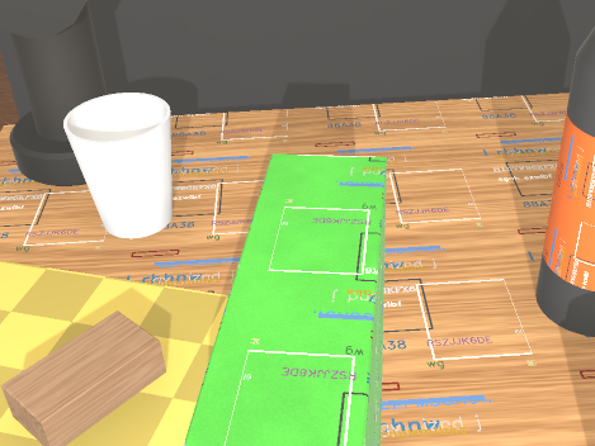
[request] From this vantage point, how far off is the cup at (x=128, y=164)? Reply in plain English.
[reply] About 604 millimeters.
[request] I want to know how far the block at (x=84, y=380) is from the camera. Reply in plain English.
[reply] The depth is 486 millimeters.
[request] I need to know if the surface at (x=423, y=366) is closer than 1000 millimeters to the camera.
[reply] yes
[request] For this image, determine the depth of the surface at (x=292, y=382). Reply in plain English.
[reply] Roughly 245 millimeters.
